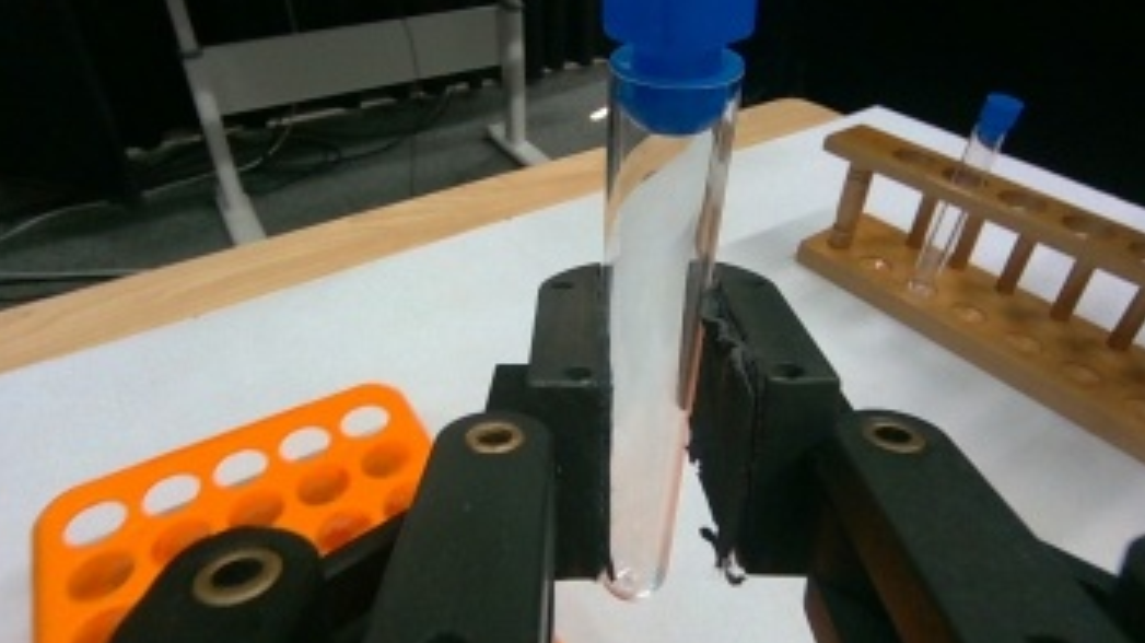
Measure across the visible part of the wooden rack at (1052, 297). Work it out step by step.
True size ~ 8.9 cm
Opposite edges: (1010, 381), (1094, 214)
Size in pixels = sqrt((1094 - 1010)**2 + (381 - 214)**2) = 187 px
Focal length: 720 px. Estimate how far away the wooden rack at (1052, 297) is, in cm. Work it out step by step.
Depth = focal length * true size / size in pixels = 720 * 8.9 / 187 = 34.3 cm
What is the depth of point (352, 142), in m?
2.037
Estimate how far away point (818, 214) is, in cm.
50.3
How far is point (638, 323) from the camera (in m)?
0.081
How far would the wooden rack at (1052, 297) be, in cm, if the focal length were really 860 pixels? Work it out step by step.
Depth = focal length * true size / size in pixels = 860 * 8.9 / 187 = 40.9 cm
